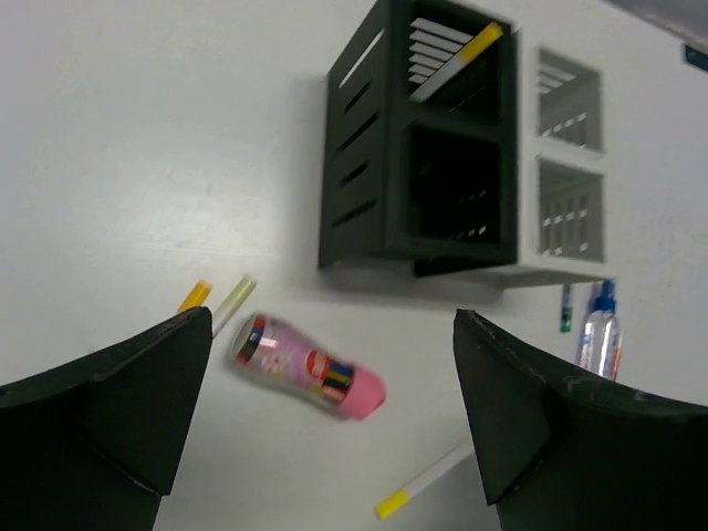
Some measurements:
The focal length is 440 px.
The estimated depth of the spot at (637, 299) from the camera is 21.7 in.
Between the spot at (210, 96) and the spot at (394, 170), the greater distance from the camera belongs to the spot at (210, 96).
The camera is separated from the spot at (423, 86) by 13.8 in.
